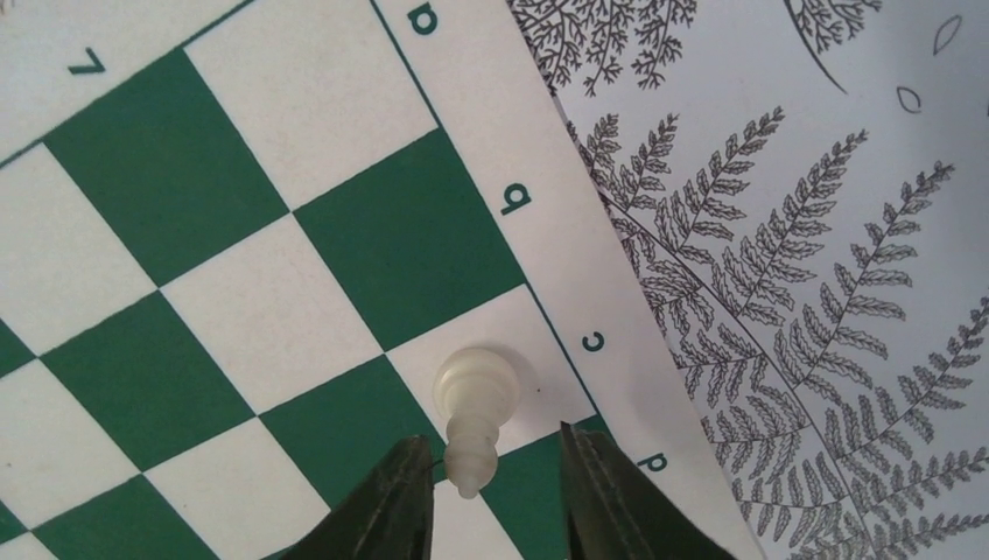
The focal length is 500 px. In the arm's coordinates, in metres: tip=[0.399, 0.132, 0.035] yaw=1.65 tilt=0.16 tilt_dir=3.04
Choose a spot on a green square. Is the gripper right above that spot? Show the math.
Green square: pixel (402, 232)
Going straight down, the gripper lands at: (506, 437)
Error right in the image ≈ -0.021 m
Error up in the image ≈ 0.041 m
Image right, in the arm's axes = (cos(yaw), sin(yaw)) = (cos(1.65), sin(1.65)) = (-0.079, 0.997)
Image up, in the arm's axes = (-sin(yaw), cos(yaw)) = (-0.997, -0.079)
Move = error right × image right + error up × image up = -0.021 × (-0.079, 0.997) + 0.041 × (-0.997, -0.079) = (-0.039, -0.024) m
New position = tip + move = (0.399, 0.132) + (-0.039, -0.024) = (0.360, 0.108) m
Distance to move = √((-0.039)² + (-0.024)²) = 0.046 m
Lined up (within 0.02 m)? 0.046 ≥ 0.02, so no
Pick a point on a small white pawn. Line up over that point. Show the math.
Small white pawn: pixel (475, 387)
Going straight down, the gripper lands at: (506, 437)
Error right in the image ≈ -0.007 m
Error up in the image ≈ 0.007 m
Image right, in the arm's axes = (cos(yaw), sin(yaw)) = (cos(1.65), sin(1.65)) = (-0.079, 0.997)
Image up, in the arm's axes = (-sin(yaw), cos(yaw)) = (-0.997, -0.079)
Move = error right × image right + error up × image up = -0.007 × (-0.079, 0.997) + 0.007 × (-0.997, -0.079) = (-0.006, -0.008) m
New position = tip + move = (0.399, 0.132) + (-0.006, -0.008) = (0.393, 0.124) m
Distance to move = √((-0.006)² + (-0.008)²) = 0.010 m
Lined up already (within 0.02 m)? 0.010 < 0.02, so yes
